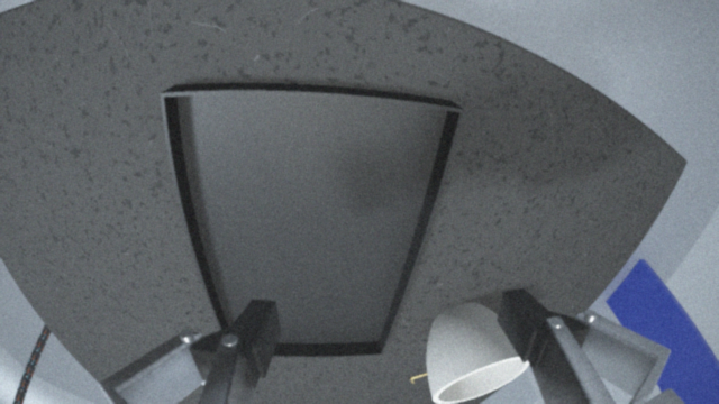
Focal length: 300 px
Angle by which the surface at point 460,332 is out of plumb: 13 degrees
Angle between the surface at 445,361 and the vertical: 5 degrees
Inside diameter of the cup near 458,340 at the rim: 7.6 cm
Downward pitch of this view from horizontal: 55 degrees
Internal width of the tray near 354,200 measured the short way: 13.0 cm
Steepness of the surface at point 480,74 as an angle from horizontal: 0 degrees
